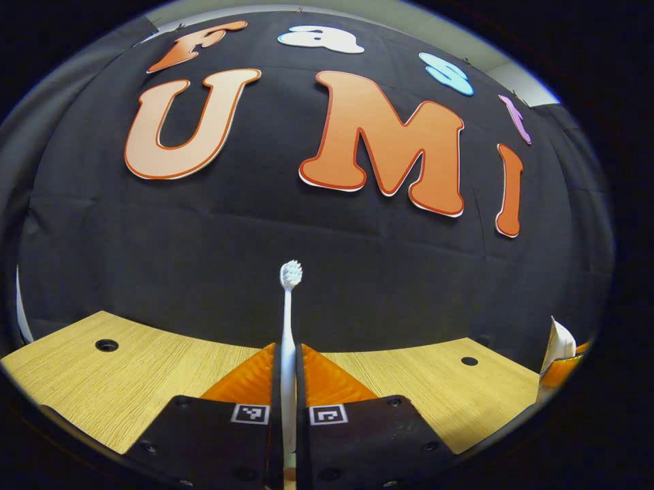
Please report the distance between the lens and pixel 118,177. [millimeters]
~288 mm
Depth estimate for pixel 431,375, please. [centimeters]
~36.1 cm
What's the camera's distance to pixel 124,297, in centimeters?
~33.5 cm
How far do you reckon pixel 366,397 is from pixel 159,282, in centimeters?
~46.6 cm
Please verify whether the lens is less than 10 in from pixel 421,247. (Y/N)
N
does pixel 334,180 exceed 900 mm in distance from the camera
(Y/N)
N
